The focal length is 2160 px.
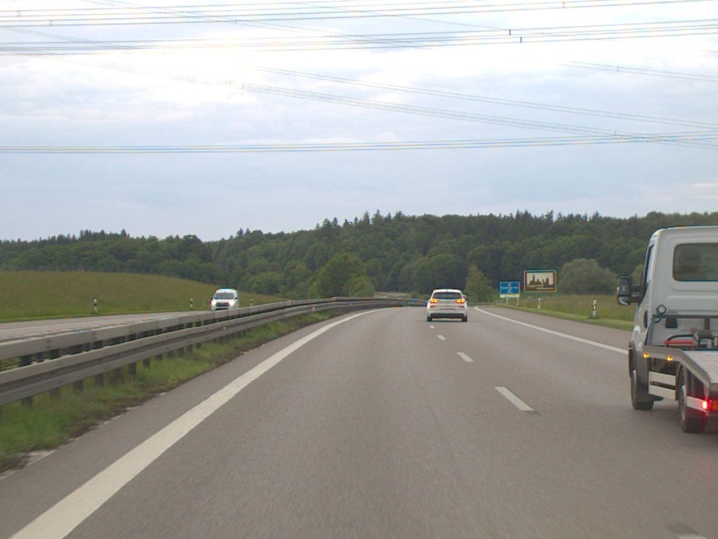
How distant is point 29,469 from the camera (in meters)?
17.4

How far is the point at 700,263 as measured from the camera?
23.5 meters

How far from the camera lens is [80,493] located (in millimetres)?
15301

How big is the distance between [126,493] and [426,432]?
22.8 feet

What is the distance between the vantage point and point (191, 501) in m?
14.9

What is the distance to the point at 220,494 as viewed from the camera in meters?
15.4

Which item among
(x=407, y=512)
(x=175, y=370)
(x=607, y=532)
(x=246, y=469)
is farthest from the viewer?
(x=175, y=370)

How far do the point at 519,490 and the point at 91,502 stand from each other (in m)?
3.19

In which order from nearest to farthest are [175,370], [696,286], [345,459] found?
[345,459] → [696,286] → [175,370]

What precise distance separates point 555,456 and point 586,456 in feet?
0.89

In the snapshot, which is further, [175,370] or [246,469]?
[175,370]

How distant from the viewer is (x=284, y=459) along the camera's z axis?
60.4 feet

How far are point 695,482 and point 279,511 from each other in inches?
152

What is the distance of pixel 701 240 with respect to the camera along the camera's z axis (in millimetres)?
23528

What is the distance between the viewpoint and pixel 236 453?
62.5ft

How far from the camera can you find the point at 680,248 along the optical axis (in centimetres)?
2391

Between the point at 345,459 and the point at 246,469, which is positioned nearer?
the point at 246,469

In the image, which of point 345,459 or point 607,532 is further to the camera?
point 345,459

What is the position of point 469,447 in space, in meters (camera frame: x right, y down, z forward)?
(1.02, 1.63, 19.91)

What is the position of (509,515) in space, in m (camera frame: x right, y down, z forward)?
(0.99, 1.60, 14.13)

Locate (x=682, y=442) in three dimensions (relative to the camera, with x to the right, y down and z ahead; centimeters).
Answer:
(312, 166, 2078)

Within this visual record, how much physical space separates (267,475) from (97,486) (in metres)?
1.54

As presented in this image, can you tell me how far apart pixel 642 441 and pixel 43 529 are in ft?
28.7
